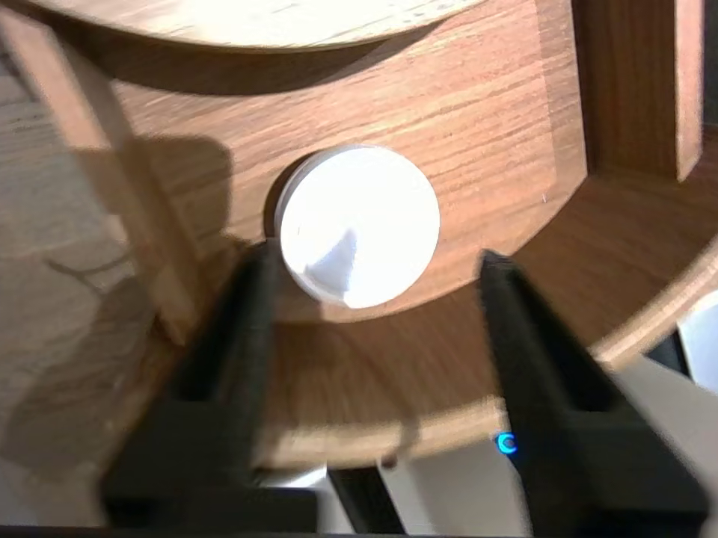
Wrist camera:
- Who is nearer to the camera, the surface at column 184, row 296 or the surface at column 48, row 405?
= surface at column 184, row 296
- From the camera, how far is the surface at column 659, row 292 (cm)? Leave out the unit.
= 23.8
- Depth reading at the surface at column 354, row 101 (cm)? Leave out the unit.
= 26.7
- What is the depth value of the surface at column 285, row 221 (cm)? Leave out the unit.
= 23.9
- Please compute the straight-line distance between the surface at column 285, row 221 and the surface at column 504, row 484. Measure in cm. Leave out the unit.
= 17.2
- What's the distance from my viewpoint to the surface at column 436, row 69 (cm)? Leave out the unit.
= 27.2
- How much distance lies between the surface at column 436, row 69 and the surface at column 659, row 292, point to point (cm)? Leave out the unit.
= 16.2
